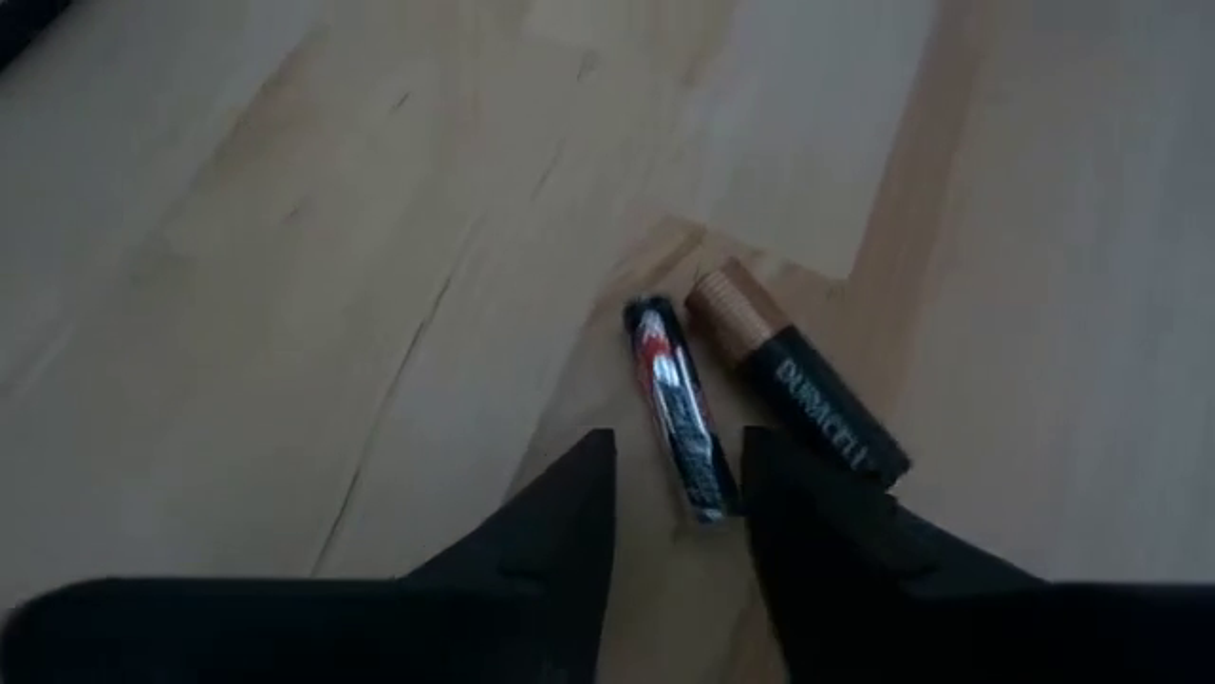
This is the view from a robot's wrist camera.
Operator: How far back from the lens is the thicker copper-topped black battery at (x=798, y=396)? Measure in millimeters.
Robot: 108 mm
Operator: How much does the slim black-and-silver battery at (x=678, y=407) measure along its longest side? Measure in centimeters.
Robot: 4.3 cm
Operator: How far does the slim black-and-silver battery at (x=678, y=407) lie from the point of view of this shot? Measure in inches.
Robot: 4.4 in
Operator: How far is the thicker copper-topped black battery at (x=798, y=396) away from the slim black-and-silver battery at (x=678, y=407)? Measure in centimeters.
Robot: 2.1 cm
